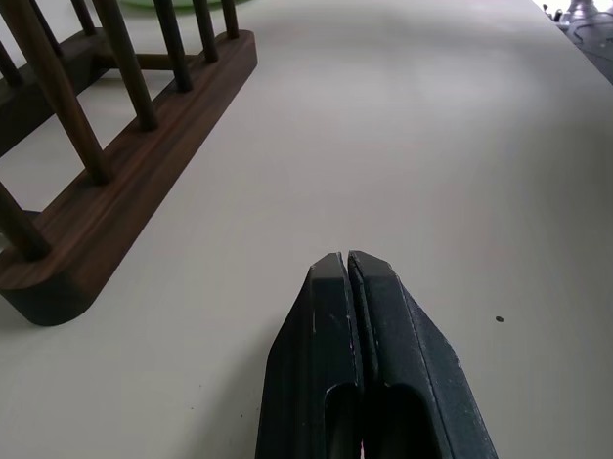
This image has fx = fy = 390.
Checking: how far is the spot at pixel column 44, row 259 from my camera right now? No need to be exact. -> about 5 in
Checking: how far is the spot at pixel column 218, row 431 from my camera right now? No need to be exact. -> about 4 in
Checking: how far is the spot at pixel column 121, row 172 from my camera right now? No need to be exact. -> about 6 in
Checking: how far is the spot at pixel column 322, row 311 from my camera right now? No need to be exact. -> about 3 in
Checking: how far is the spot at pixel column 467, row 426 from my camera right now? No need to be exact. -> about 2 in
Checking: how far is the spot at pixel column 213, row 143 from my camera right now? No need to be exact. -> about 8 in
